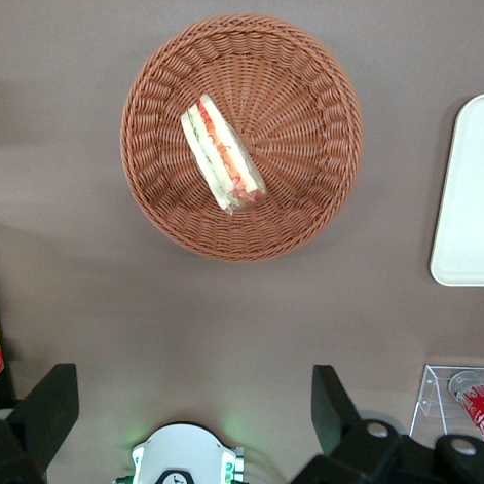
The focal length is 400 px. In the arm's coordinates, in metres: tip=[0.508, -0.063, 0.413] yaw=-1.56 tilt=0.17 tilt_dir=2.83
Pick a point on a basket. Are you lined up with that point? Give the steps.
Basket: pixel (308, 84)
Spot straight below the gripper: (228, 208)
Gap right in the picture ≈ 0.095 m
Gap up in the picture ≈ 0.129 m
Picture right, in the arm's axes = (cos(yaw), sin(yaw)) = (cos(-1.56), sin(-1.56)) = (0.011, -1.000)
Picture up, in the arm's axes = (-sin(yaw), cos(yaw)) = (1.000, 0.011)
Move = gap right × picture right + gap up × picture up = 0.095 × (0.011, -1.000) + 0.129 × (1.000, 0.011) = (0.130, -0.094) m
Target = tip + move = (0.508, -0.063) + (0.130, -0.094) = (0.638, -0.157) m
Distance to move = √(0.130² + (-0.094)²) = 0.160 m
Lined up (within 0.02 m)? 0.160 ≥ 0.02, so no
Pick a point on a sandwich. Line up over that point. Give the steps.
Sandwich: pixel (221, 156)
Spot straight below the gripper: (228, 208)
Gap right in the picture ≈ -0.008 m
Gap up in the picture ≈ 0.052 m
Picture right, in the arm's axes = (cos(yaw), sin(yaw)) = (cos(-1.56), sin(-1.56)) = (0.011, -1.000)
Picture up, in the arm's axes = (-sin(yaw), cos(yaw)) = (1.000, 0.011)
Move = gap right × picture right + gap up × picture up = -0.008 × (0.011, -1.000) + 0.052 × (1.000, 0.011) = (0.052, 0.009) m
Target = tip + move = (0.508, -0.063) + (0.052, 0.009) = (0.560, -0.054) m
Distance to move = √(0.052² + 0.009²) = 0.053 m
Lined up already (within 0.02 m)? 0.053 ≥ 0.02, so no
